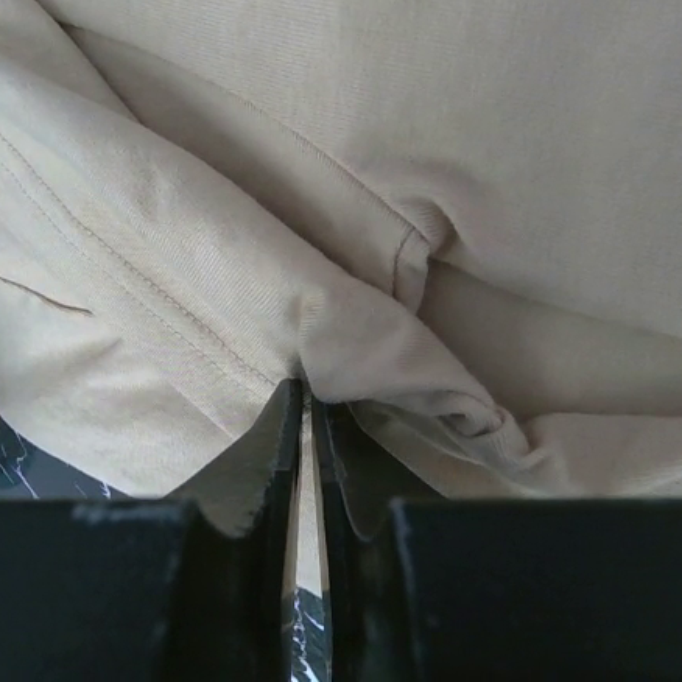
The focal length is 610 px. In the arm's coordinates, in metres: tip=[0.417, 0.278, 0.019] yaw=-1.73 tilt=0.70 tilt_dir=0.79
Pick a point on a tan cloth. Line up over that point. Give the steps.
Tan cloth: at (463, 91)
Spot straight below the gripper: (305, 394)
Error right in the image: about 0.032 m
Error up in the image: about 0.073 m
Image right, in the arm's axes = (cos(yaw), sin(yaw)) = (cos(-1.73), sin(-1.73)) = (-0.159, -0.987)
Image up, in the arm's axes = (-sin(yaw), cos(yaw)) = (0.987, -0.159)
Move = error right * image right + error up * image up = 0.032 * (-0.159, -0.987) + 0.073 * (0.987, -0.159) = (0.067, -0.043) m
New position = tip + move = (0.417, 0.278) + (0.067, -0.043) = (0.484, 0.235) m
Distance to move = sqrt(0.067^2 + (-0.043)^2) = 0.080 m
Lined up before moving (within 0.02 m)? 0.080 >= 0.02, so no
